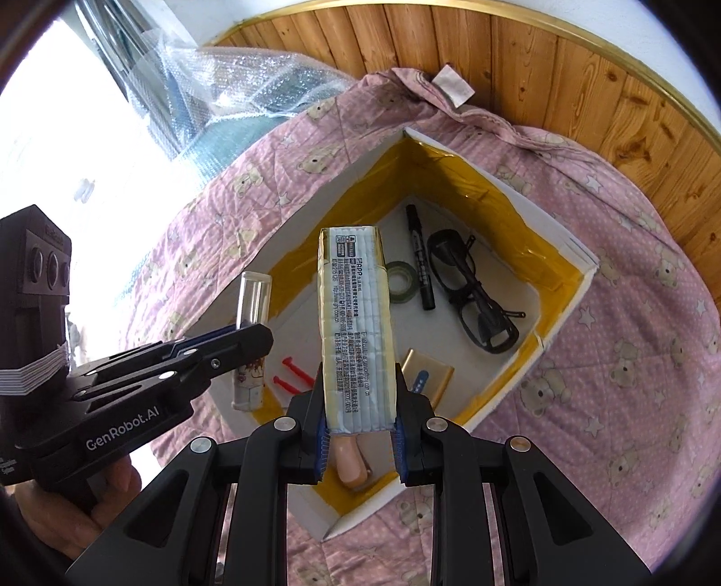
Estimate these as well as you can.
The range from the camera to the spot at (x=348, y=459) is 0.240 metres.
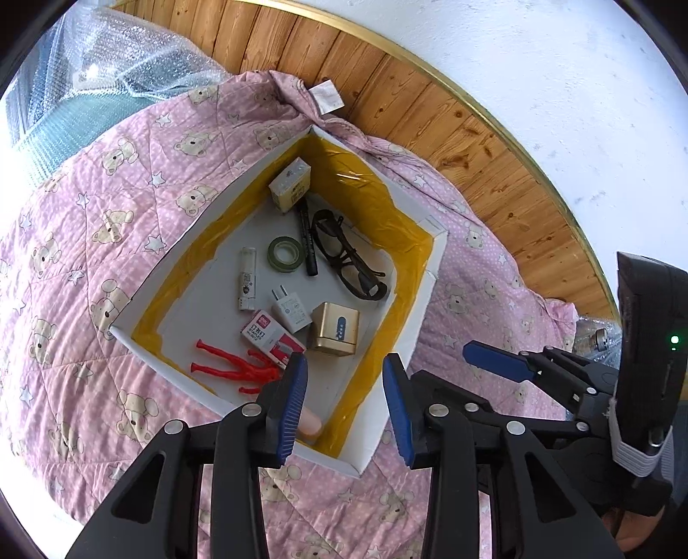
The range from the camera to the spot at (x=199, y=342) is 0.253 metres.
